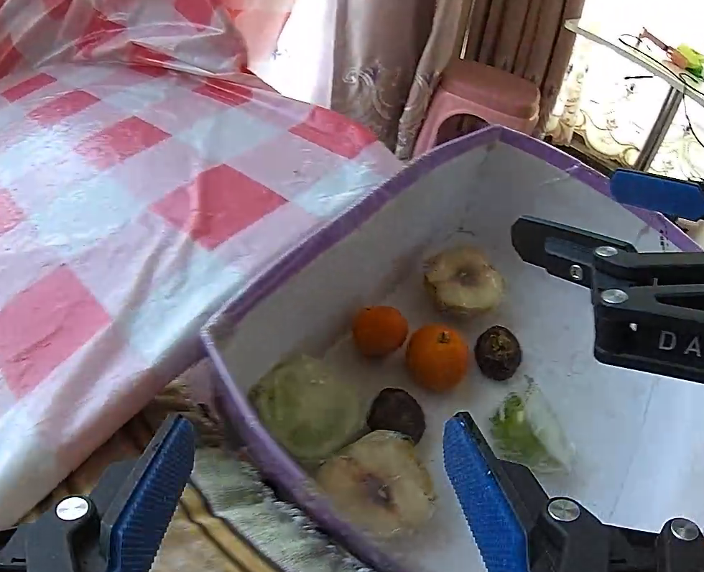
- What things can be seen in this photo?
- There is a white box with a purple rim holding two orange fruits, two dark round items, pale round pieces and something green in clear plastic, along with a checked plastic cover, a pink stool, curtains and black and blue gripper parts.
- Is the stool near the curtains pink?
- Yes, it is pink.
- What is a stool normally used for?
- A stool is normally used for sitting on.
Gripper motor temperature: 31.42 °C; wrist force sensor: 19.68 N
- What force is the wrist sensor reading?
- The wrist force sensor reads 19.68 N.
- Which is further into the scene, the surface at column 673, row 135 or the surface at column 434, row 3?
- the surface at column 673, row 135
